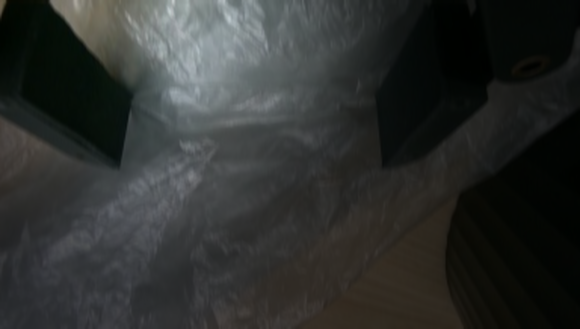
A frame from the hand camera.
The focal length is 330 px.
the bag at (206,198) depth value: 0.097 m.
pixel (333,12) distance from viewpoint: 0.090 m.
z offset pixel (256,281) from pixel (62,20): 0.032 m.
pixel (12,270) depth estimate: 0.092 m.
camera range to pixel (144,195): 0.091 m.
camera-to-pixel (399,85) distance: 0.077 m.
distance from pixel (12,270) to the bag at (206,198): 0.060 m.
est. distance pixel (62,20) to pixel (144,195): 0.046 m.
